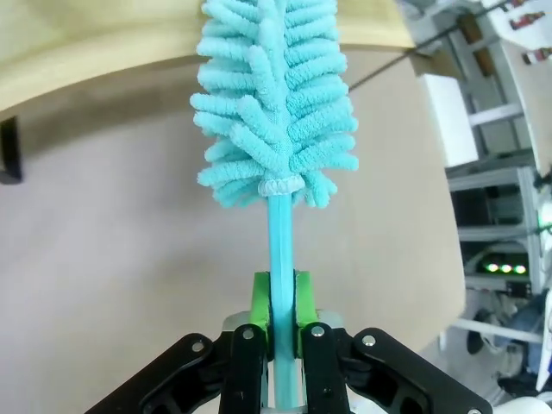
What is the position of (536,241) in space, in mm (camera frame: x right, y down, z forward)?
(1170, 131, 1061)

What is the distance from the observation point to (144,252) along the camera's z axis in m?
0.305

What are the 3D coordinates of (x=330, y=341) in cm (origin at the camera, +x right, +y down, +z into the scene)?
(1.8, 4.3, 9.8)

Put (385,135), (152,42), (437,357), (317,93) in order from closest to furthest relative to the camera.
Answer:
(317,93) → (152,42) → (385,135) → (437,357)

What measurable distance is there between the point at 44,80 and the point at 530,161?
160.5 cm

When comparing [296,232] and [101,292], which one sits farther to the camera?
[296,232]

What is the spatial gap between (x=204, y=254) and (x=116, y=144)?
0.500ft

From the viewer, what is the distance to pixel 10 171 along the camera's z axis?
23.8cm

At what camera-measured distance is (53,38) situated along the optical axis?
0.137m

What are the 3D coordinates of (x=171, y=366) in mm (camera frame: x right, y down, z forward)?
(-33, 49, 87)

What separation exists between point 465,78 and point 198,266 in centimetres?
229.5

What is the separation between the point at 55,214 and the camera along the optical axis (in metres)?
0.267

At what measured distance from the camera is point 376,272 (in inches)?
16.67

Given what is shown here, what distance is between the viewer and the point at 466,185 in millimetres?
1338

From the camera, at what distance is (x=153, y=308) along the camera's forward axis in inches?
12.00

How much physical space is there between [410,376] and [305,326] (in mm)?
42

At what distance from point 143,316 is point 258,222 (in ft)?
0.544

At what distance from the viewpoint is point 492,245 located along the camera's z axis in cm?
167.9

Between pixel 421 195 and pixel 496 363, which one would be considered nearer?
pixel 421 195

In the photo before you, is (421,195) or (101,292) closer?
(101,292)

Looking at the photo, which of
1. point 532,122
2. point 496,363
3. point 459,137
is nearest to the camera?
point 532,122

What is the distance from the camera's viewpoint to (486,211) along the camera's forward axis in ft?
5.536

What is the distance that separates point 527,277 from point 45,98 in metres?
1.770
